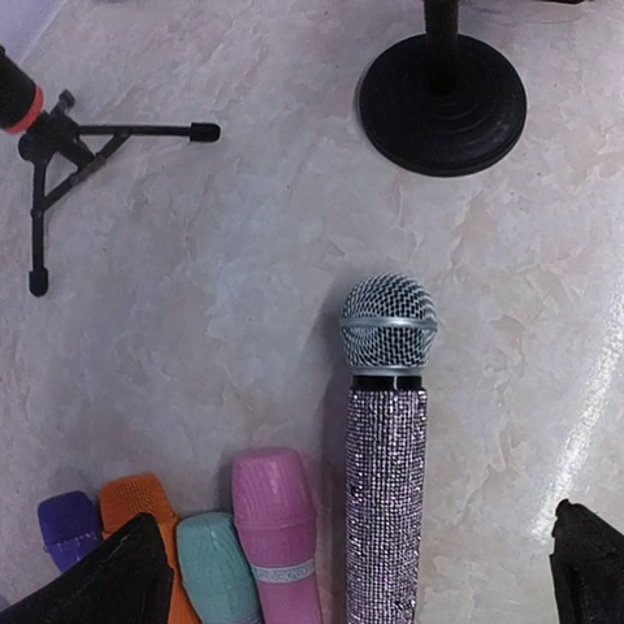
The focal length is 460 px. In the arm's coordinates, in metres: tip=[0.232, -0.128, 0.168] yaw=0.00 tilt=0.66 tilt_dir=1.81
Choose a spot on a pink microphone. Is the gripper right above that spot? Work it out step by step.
Pink microphone: pixel (272, 501)
Where the gripper would land: (405, 463)
Gap right in the image ≈ -0.067 m
Gap up in the image ≈ -0.019 m
Image right, in the arm's axes = (cos(yaw), sin(yaw)) = (cos(0.00), sin(0.00)) = (1.000, 0.000)
Image up, in the arm's axes = (-sin(yaw), cos(yaw)) = (0.000, 1.000)
Move = gap right * image right + gap up * image up = -0.067 * (1.000, 0.000) + (-0.019) * (0.000, 1.000) = (-0.067, -0.019) m
Target = tip + move = (0.232, -0.128) + (-0.067, -0.019) = (0.165, -0.147) m
Distance to move = sqrt((-0.067)^2 + (-0.019)^2) = 0.070 m
Lined up (within 0.02 m)? 0.070 >= 0.02, so no
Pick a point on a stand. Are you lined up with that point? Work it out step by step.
Stand: pixel (440, 98)
Where the gripper would land: (405, 463)
Gap right in the image ≈ 0.032 m
Gap up in the image ≈ 0.215 m
Image right, in the arm's axes = (cos(yaw), sin(yaw)) = (cos(0.00), sin(0.00)) = (1.000, 0.000)
Image up, in the arm's axes = (-sin(yaw), cos(yaw)) = (0.000, 1.000)
Move = gap right * image right + gap up * image up = 0.032 * (1.000, 0.000) + 0.215 * (0.000, 1.000) = (0.032, 0.215) m
Target = tip + move = (0.232, -0.128) + (0.032, 0.215) = (0.264, 0.087) m
Distance to move = sqrt(0.032^2 + 0.215^2) = 0.217 m
Lined up (within 0.02 m)? 0.217 >= 0.02, so no
